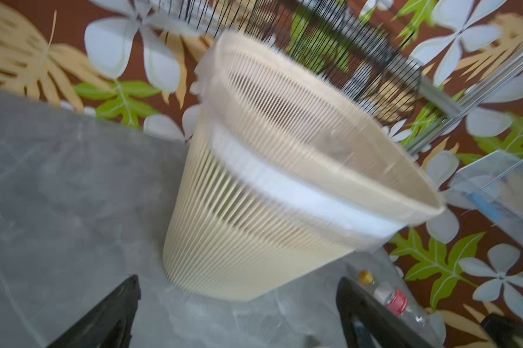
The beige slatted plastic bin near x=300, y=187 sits 75 mm from the gripper's fingertips.
